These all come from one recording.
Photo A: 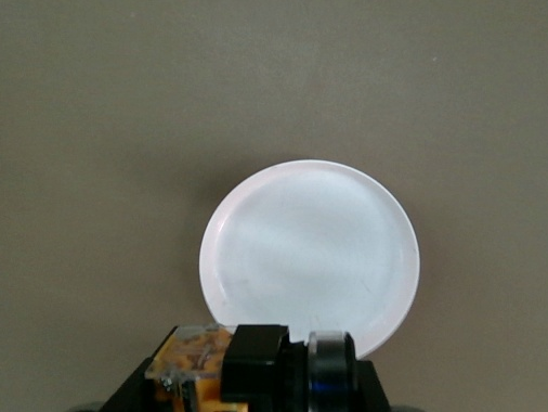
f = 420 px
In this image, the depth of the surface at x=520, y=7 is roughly 32 centimeters.
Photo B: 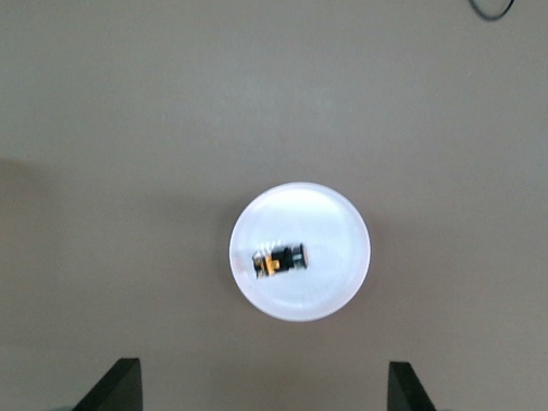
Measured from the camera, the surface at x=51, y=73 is 55 centimeters away.
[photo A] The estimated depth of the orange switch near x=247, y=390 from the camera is 12 centimeters.
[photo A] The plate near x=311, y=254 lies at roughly 36 centimeters from the camera.
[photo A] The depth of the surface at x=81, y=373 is 40 centimeters.
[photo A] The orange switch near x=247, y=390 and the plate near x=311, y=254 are 24 centimeters apart.
